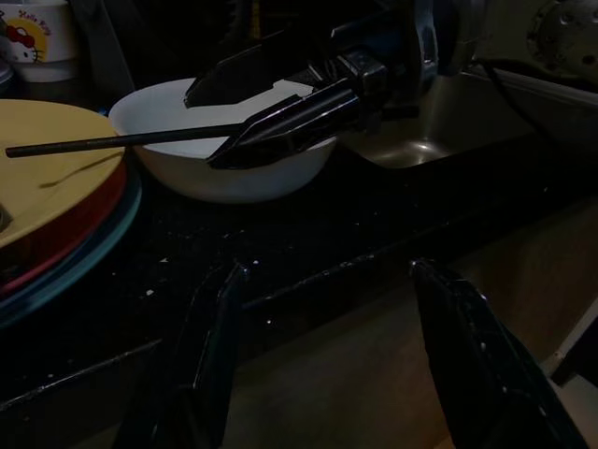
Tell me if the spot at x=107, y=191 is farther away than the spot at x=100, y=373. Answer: yes
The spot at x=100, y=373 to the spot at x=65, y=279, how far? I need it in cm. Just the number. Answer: 4.3
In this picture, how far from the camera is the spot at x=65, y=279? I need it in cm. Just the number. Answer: 16.2
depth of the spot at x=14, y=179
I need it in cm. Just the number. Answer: 20.9
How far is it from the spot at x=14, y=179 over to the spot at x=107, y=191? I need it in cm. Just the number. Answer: 6.0
